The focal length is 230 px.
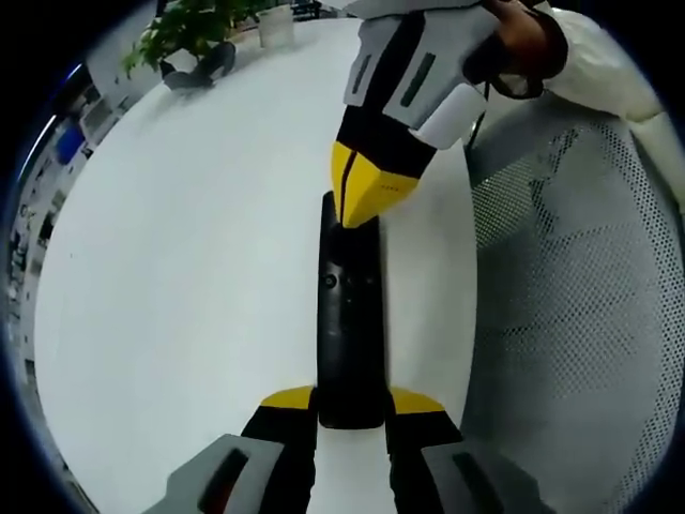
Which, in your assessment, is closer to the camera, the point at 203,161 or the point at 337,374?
the point at 337,374

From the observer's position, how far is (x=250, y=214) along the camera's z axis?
162mm

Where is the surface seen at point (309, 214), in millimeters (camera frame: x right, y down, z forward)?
(-33, -45, 163)

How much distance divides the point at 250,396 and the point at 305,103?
0.304 metres

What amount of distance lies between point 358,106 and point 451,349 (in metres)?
0.156

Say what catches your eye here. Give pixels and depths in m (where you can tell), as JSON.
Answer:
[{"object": "white mesh chair", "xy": [578, 322]}, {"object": "white table", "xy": [182, 269], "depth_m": 0.147}, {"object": "long black remote control", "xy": [348, 311], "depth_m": 0.131}, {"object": "potted plant", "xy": [188, 26]}]

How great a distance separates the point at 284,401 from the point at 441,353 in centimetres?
10.0

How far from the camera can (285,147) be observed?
0.187m

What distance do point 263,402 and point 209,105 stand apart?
1.344 ft

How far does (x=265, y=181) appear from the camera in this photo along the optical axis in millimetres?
173

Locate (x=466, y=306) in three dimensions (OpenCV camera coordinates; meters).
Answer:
(0.079, 0.023, 0.144)

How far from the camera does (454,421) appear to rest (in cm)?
12.0

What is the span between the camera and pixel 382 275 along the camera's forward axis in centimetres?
15.0

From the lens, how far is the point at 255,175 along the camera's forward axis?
6.91 inches

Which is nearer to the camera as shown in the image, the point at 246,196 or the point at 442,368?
the point at 442,368

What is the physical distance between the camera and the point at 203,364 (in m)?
0.126

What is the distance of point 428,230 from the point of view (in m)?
0.161

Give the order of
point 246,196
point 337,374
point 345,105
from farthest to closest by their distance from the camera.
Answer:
point 345,105 → point 246,196 → point 337,374
